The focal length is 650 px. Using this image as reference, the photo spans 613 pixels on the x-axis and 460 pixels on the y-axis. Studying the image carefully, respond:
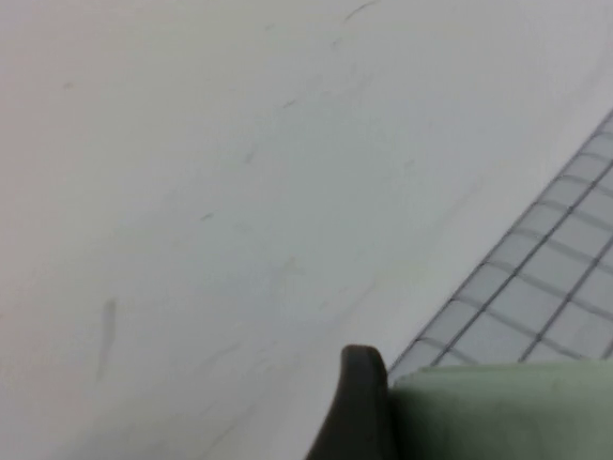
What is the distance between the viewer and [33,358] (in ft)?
0.607

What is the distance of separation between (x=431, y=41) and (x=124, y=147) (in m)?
0.168

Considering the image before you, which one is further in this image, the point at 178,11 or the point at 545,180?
the point at 545,180

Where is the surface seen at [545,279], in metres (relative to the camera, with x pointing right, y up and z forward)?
(0.186, -0.039, 0.510)

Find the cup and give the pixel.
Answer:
[520,426]

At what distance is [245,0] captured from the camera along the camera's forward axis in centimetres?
19.8

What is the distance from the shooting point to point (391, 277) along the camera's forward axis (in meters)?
0.366

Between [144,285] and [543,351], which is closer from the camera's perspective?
[144,285]

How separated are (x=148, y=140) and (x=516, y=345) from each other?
1.111ft

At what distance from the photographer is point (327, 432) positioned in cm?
8.6

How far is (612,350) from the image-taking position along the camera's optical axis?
44.5 cm

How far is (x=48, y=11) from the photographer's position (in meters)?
0.153

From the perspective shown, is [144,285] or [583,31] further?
[583,31]

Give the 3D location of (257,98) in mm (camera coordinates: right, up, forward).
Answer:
(-16, 44, 218)

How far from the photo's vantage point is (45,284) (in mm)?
180

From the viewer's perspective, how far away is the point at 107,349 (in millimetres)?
206

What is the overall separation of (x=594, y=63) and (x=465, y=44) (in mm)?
252

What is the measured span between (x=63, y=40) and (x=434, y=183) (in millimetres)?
243
